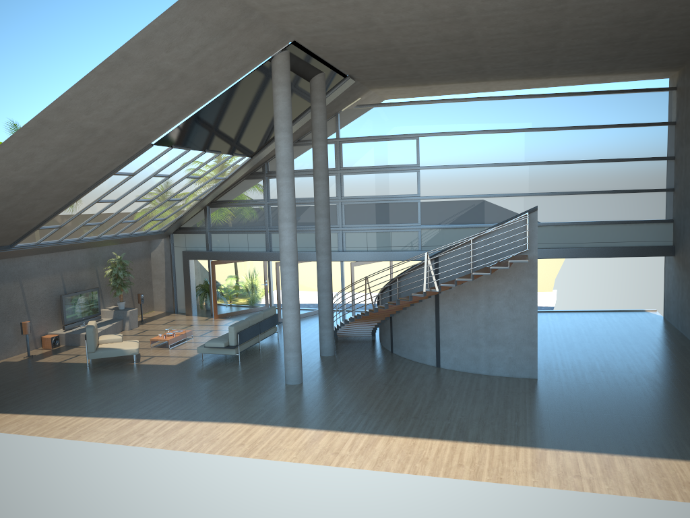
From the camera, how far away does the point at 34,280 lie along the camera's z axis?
16.7 meters

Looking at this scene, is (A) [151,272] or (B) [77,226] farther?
(A) [151,272]

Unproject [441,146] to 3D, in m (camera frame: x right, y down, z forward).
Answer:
(2.85, -3.35, 17.74)

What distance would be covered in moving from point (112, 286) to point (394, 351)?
971cm

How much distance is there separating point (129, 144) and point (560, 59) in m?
10.3

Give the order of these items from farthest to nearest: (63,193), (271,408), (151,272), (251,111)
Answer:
(151,272), (251,111), (63,193), (271,408)

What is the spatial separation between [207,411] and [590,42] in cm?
1110

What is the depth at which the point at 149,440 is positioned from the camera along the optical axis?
999cm

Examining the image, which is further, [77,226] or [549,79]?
[549,79]

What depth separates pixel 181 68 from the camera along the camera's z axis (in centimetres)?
1067

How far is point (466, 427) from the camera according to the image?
10.1m

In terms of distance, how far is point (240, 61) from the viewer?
11639 mm

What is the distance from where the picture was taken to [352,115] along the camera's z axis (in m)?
18.2

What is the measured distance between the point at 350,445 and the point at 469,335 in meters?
4.63

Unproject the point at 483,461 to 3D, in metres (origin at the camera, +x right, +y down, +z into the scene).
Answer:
(2.04, 2.98, 8.80)

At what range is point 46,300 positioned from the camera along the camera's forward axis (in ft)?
56.2

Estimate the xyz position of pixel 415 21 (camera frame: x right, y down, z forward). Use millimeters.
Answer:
(1302, -4381, 11053)

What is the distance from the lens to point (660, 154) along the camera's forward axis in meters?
17.1

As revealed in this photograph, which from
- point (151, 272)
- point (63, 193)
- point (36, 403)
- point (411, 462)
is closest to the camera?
point (411, 462)

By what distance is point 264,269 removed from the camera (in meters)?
21.5

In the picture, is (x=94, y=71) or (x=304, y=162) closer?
(x=94, y=71)

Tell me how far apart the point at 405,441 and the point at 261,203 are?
1157 cm

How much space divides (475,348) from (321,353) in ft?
13.1
